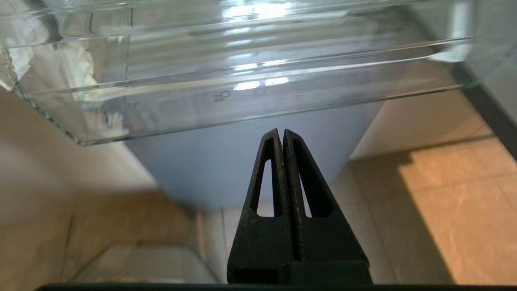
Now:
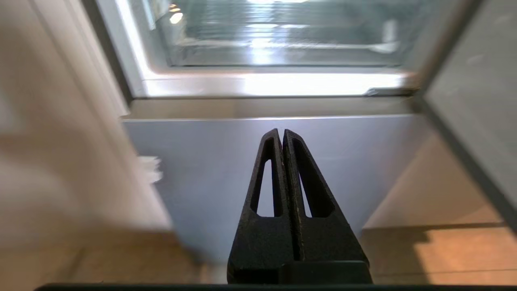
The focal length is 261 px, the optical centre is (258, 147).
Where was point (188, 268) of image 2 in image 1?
[183, 220]
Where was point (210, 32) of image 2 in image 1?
out of view
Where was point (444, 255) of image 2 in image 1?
[425, 173]
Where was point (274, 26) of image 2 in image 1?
out of view
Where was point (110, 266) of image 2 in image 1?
[105, 230]
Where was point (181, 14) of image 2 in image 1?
out of view
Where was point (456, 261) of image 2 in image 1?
[436, 178]
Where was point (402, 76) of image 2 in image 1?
out of view
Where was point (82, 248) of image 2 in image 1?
[72, 217]
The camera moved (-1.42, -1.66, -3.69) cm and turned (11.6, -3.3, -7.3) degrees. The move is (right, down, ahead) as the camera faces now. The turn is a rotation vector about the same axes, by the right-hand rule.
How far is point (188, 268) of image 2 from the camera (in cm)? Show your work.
Match in image 1: (183, 220)
Lens distortion: small
With the camera's turn undone = (183, 220) rotated by (-11.6, 3.3, 7.3) degrees = (181, 269)
Parallax in x = 181 - 188 = -7 px, too small to triangulate
Depth: about 99.1 cm
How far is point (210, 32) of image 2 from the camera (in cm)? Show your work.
Match in image 1: out of view, so can't triangulate
Depth: about 46.1 cm
